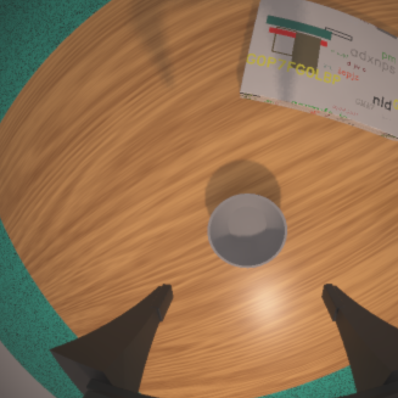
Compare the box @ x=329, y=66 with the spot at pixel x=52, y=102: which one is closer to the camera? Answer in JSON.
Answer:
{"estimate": "box @ x=329, y=66"}
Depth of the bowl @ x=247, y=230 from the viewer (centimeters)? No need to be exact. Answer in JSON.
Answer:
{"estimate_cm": 28}
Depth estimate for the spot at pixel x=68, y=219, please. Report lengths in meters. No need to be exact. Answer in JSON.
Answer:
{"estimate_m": 0.34}
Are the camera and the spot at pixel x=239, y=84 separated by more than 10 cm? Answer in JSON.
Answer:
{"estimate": true}
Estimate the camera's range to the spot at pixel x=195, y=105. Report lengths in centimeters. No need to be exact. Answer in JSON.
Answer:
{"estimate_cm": 26}
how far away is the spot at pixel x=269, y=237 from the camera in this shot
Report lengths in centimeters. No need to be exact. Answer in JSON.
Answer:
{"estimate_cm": 27}
